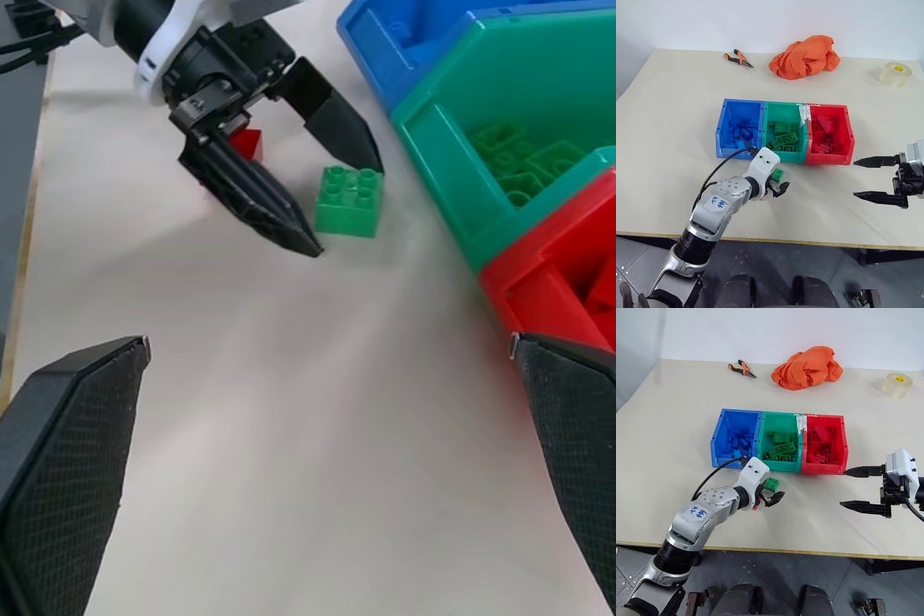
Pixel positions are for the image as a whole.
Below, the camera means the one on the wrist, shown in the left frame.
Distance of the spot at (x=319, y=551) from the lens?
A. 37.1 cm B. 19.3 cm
B
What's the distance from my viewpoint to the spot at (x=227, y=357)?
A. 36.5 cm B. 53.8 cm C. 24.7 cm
C
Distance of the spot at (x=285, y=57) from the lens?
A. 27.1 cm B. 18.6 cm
A
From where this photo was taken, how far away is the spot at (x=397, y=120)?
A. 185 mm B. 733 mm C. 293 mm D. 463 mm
C
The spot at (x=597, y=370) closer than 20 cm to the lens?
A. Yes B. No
A
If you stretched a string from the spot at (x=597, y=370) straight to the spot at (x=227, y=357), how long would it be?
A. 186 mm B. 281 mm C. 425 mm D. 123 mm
A
